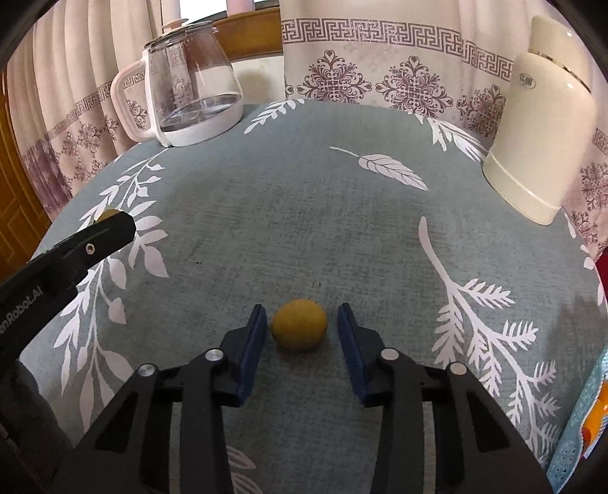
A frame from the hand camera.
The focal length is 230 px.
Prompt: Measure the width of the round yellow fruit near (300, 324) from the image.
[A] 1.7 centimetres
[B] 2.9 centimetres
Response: B

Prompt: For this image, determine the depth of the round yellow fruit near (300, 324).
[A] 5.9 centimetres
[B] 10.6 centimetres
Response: B

